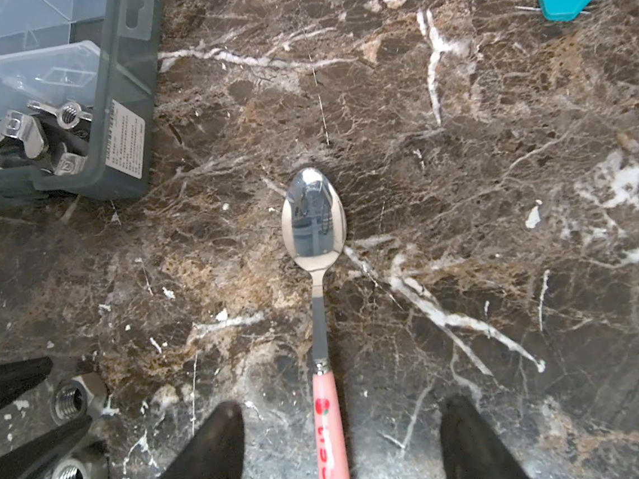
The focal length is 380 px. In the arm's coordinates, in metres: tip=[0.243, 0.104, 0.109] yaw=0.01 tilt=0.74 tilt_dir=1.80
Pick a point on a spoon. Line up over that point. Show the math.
Spoon: pixel (314, 221)
Spot straight below the gripper: (380, 360)
Error right in the picture ≈ -0.029 m
Error up in the picture ≈ 0.065 m
Picture right, in the arm's axes = (cos(yaw), sin(yaw)) = (cos(0.01), sin(0.01)) = (1.000, 0.010)
Picture up, in the arm's axes = (-sin(yaw), cos(yaw)) = (-0.010, 1.000)
Move = error right × picture right + error up × picture up = -0.029 × (1.000, 0.010) + 0.065 × (-0.010, 1.000) = (-0.030, 0.065) m
Target = tip + move = (0.243, 0.104) + (-0.030, 0.065) = (0.213, 0.169) m
Length of the move = √((-0.030)² + 0.065²) = 0.072 m
Lined up to begin with (within 0.02 m)? 0.072 ≥ 0.02, so no
